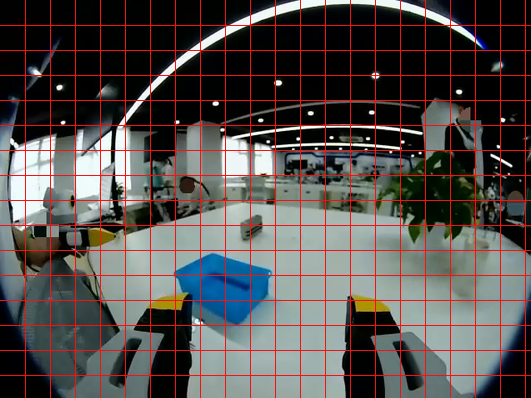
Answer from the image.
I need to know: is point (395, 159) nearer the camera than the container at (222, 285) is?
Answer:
No
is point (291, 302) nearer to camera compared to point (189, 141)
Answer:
Yes
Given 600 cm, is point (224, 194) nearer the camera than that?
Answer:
Yes
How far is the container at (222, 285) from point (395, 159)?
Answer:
579.6 cm
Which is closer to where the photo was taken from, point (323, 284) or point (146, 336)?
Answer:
Point (146, 336)
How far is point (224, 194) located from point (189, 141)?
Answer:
183.8 cm
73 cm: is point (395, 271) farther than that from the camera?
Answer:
No
